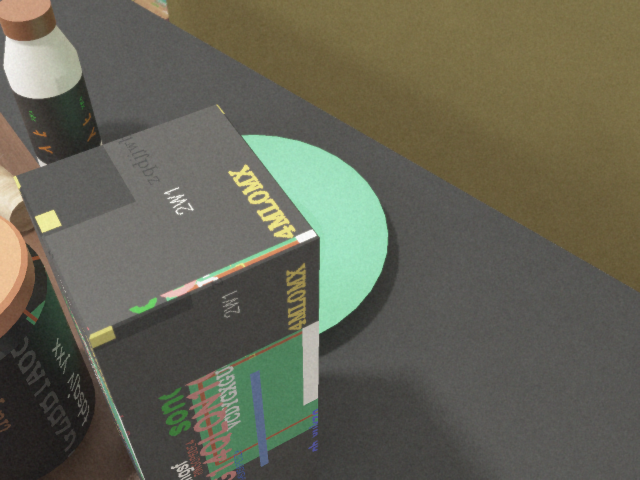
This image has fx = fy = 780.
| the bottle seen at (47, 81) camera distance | 45.8 centimeters |
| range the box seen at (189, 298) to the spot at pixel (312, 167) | 29.3 centimeters |
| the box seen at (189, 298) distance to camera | 22.9 centimeters |
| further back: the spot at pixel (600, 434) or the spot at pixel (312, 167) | The spot at pixel (312, 167) |
